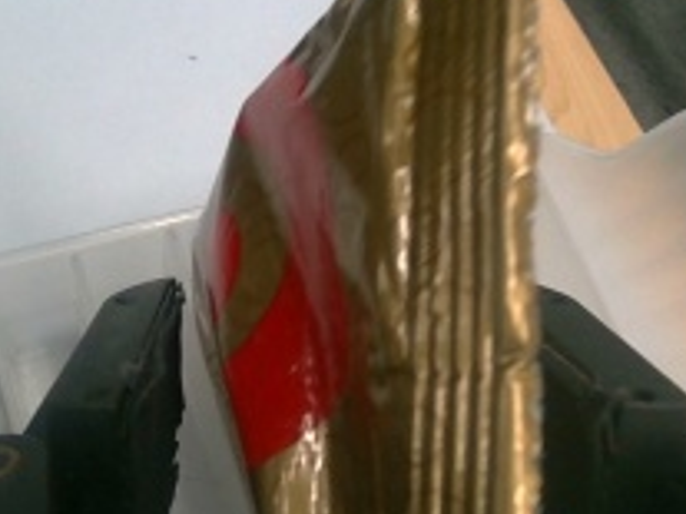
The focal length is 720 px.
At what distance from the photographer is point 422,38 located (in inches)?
2.16

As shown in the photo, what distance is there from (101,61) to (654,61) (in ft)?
3.968

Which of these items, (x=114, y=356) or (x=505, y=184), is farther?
(x=114, y=356)

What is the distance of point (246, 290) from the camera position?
2.77 inches

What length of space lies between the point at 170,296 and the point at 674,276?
177 millimetres

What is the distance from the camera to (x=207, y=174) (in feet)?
0.830

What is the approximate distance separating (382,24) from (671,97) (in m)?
1.333

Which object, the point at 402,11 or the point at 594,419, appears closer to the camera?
the point at 402,11

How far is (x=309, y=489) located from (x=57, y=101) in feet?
0.741

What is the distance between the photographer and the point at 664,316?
0.758 feet

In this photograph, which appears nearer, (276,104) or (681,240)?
(276,104)

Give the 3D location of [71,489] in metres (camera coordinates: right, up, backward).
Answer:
(-0.028, -0.024, -0.070)

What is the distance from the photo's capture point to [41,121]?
24.3cm

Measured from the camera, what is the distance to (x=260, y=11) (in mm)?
286

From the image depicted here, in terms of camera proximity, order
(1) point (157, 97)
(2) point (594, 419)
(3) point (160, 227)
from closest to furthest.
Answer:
1. (2) point (594, 419)
2. (3) point (160, 227)
3. (1) point (157, 97)

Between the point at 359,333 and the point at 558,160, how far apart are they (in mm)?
200

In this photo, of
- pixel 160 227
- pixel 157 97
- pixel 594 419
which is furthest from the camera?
pixel 157 97

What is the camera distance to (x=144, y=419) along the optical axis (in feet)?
0.246

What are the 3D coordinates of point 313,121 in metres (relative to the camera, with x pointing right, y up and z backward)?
(-0.003, 0.012, -0.063)

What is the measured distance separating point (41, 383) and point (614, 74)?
1.209m

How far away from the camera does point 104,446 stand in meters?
0.070

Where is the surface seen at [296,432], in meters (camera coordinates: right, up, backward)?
(-0.004, -0.015, -0.060)

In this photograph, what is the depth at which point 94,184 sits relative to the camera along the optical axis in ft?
0.787
